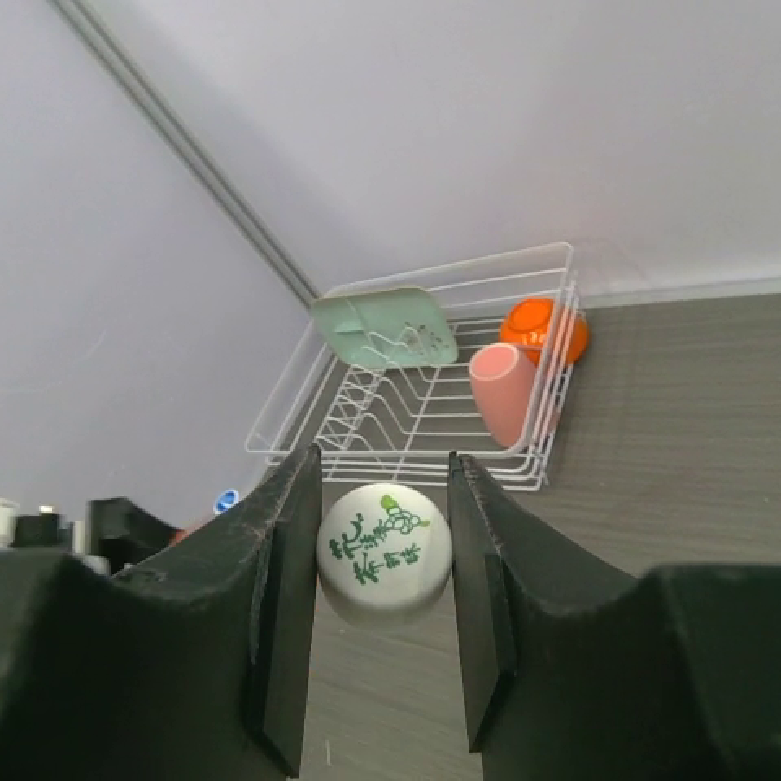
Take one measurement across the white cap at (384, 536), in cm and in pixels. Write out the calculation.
Actual size: about 3.0 cm
Edges: (384, 484), (384, 625)
Apparent size = 625 - 484 = 141 px
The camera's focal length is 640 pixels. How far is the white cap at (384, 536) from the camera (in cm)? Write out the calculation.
Distance = focal length * actual size / apparent size = 640 * 3.0 / 141 = 13.6 cm
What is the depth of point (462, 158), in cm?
77.9
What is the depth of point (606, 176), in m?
0.72
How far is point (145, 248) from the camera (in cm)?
89.5
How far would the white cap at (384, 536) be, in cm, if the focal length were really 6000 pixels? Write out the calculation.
Distance = focal length * actual size / apparent size = 6000 * 3.0 / 141 = 127.7 cm
